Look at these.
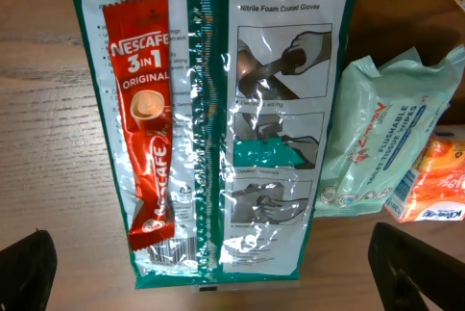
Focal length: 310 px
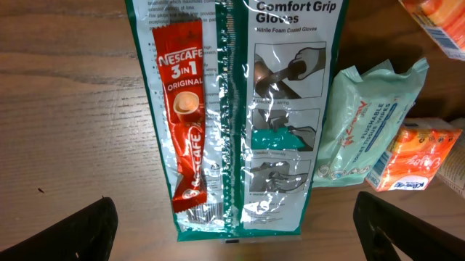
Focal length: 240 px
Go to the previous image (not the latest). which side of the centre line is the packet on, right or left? right
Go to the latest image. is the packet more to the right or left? right
